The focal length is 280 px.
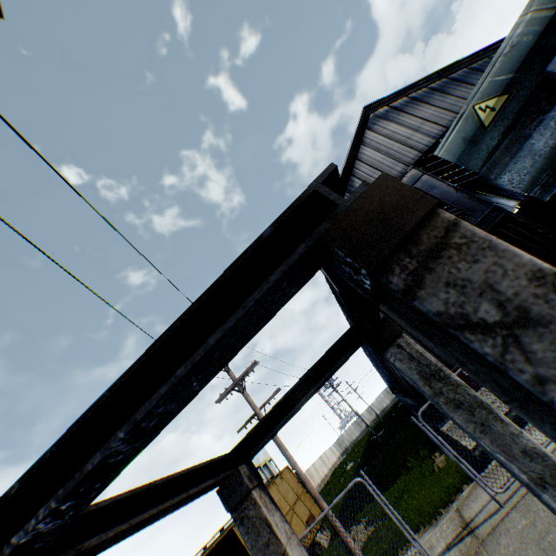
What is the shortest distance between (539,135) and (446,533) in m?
9.06

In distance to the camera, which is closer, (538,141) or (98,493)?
(98,493)

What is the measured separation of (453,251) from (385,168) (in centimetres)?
2127

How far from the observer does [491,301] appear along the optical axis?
757mm

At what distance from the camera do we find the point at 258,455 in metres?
52.9

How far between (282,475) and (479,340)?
20.5m

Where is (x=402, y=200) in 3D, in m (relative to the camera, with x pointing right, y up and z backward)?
(0.42, 0.26, -0.94)

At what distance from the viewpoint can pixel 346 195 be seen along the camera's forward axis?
64.8ft

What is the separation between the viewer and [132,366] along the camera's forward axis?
3.50ft

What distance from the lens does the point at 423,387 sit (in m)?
2.54

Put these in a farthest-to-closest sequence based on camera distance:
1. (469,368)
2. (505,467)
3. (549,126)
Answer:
(505,467) > (549,126) > (469,368)

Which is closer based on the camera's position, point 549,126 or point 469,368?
point 469,368

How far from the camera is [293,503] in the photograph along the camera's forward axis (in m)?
16.1

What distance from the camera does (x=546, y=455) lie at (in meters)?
2.12

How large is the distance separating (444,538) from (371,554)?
12.4 ft

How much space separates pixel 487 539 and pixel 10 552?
7873 mm

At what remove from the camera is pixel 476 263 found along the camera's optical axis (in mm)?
803

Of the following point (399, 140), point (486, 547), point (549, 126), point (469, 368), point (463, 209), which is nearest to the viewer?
point (469, 368)

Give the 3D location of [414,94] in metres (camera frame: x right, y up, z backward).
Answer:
(10.30, 13.83, -20.92)

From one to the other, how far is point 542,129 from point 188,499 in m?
3.54

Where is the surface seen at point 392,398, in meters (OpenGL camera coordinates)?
(28.64, -30.16, -69.69)

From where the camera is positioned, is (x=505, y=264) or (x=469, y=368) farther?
(x=469, y=368)

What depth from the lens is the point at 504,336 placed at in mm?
719
